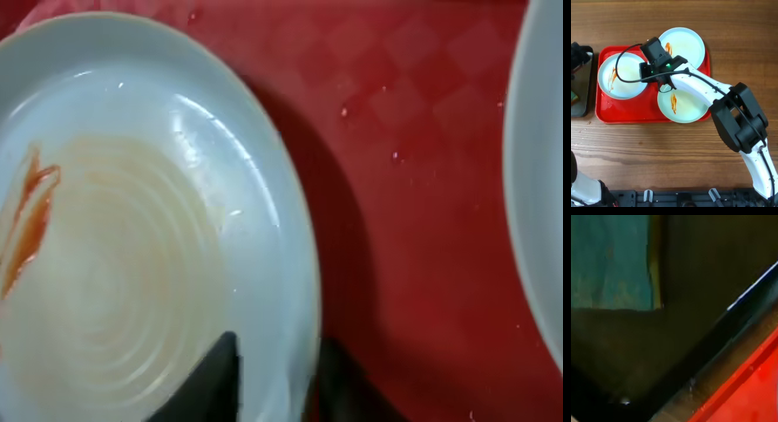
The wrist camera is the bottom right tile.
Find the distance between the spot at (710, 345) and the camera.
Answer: Around 26.4 cm.
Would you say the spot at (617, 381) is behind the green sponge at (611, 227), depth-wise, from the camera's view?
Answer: Yes.
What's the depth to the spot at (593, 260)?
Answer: Around 24.3 cm.
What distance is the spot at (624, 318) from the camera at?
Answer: Around 26.9 cm.
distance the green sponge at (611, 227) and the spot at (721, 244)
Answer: Around 6.9 cm.
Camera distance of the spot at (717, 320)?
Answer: Around 26.5 cm.
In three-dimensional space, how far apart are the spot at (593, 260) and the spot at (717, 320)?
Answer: Around 8.7 cm.
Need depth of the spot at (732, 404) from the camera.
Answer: Around 27.7 cm.
